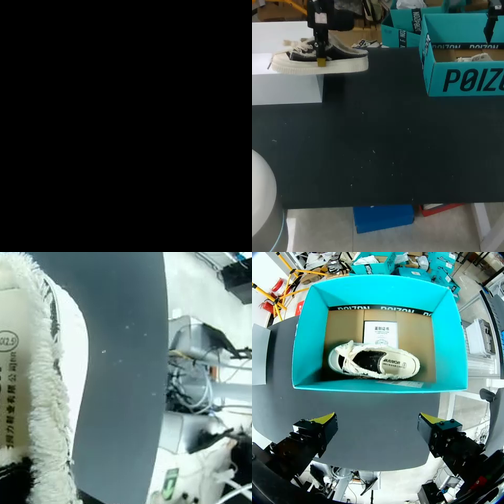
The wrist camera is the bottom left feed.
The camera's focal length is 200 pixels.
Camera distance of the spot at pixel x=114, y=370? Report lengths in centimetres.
It's 38.5 cm away.
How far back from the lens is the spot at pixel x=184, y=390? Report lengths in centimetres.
I'd say 118.3 cm.
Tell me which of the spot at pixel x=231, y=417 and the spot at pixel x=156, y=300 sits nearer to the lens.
The spot at pixel x=156, y=300 is nearer.
